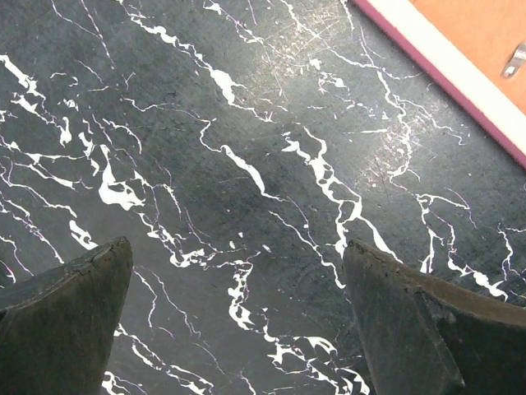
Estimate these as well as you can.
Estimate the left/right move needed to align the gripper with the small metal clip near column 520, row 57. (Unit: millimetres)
right 193
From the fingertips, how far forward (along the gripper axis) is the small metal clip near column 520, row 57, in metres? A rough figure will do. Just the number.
0.15
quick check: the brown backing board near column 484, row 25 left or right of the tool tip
right
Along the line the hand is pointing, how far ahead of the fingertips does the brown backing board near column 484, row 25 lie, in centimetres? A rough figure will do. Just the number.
16
